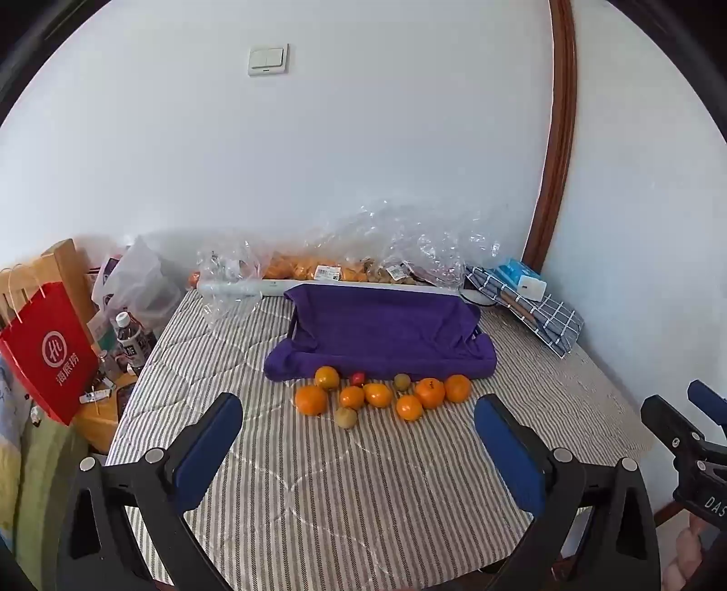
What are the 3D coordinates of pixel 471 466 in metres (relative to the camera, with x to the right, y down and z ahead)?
(0.137, 0.184, 0.286)

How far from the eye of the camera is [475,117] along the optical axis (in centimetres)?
53.7

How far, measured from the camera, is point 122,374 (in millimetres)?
510

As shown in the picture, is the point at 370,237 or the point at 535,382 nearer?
the point at 535,382

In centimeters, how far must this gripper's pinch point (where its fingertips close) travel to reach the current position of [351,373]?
26.4

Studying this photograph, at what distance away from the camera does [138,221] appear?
0.546 metres

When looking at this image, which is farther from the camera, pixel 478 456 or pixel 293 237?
pixel 293 237

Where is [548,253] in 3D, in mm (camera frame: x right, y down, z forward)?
(596, -194, 717)

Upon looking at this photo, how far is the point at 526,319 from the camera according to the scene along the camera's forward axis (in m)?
0.531

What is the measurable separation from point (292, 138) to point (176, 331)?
47.6 centimetres

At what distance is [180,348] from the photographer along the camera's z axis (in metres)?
0.405

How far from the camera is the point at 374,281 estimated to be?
62.5cm

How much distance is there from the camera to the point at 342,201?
0.627 meters

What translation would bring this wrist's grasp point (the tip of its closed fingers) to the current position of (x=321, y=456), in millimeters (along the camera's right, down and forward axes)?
(-43, 126, 158)

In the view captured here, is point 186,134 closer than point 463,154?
Yes

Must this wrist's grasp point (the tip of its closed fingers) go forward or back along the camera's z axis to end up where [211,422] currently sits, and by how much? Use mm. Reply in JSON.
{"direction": "back", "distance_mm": 48}

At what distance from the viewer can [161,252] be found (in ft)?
1.992

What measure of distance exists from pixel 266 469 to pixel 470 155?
0.776 meters

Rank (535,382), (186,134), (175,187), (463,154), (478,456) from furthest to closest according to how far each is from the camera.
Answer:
(463,154) → (175,187) → (186,134) → (535,382) → (478,456)

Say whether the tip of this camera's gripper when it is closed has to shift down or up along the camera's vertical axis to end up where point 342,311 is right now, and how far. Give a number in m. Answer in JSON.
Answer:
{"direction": "up", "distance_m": 0.042}

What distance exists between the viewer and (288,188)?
23.24 inches

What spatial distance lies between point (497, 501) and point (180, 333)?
1.814ft

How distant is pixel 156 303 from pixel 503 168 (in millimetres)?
973

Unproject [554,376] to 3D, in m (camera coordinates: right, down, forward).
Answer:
(0.372, 0.117, 0.429)

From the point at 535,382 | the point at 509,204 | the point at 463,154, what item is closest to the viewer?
the point at 535,382

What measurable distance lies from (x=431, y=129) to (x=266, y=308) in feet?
1.854

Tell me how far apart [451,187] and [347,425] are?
2.024ft
